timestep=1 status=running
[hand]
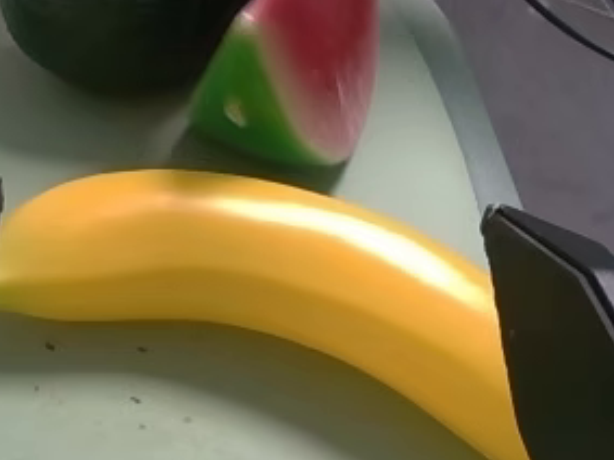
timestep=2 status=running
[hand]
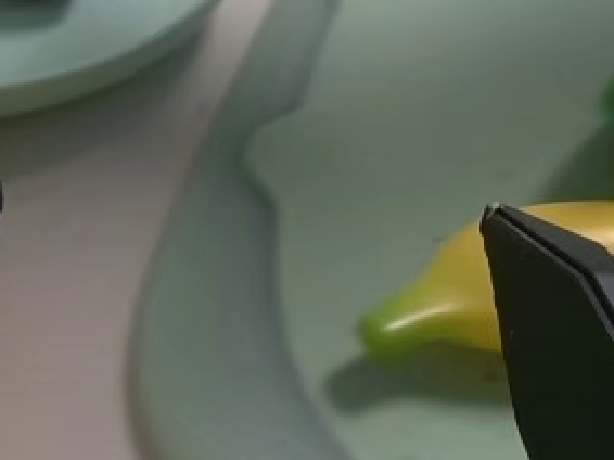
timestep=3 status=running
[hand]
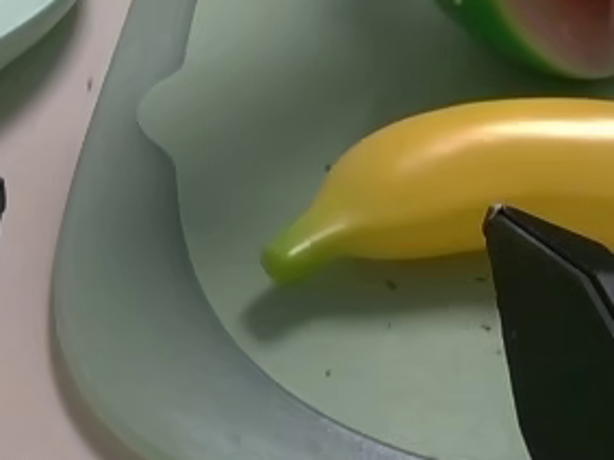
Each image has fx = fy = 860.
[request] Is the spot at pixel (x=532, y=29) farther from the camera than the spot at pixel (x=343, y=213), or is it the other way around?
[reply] The spot at pixel (x=532, y=29)
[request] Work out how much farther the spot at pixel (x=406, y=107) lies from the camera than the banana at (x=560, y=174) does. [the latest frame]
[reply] 2.1 inches
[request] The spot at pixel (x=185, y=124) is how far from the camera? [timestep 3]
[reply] 9.5 inches
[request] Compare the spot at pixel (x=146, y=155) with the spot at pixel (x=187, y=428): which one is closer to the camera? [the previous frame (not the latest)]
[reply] The spot at pixel (x=187, y=428)
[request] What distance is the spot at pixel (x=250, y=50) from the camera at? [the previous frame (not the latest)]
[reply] 10.8 inches
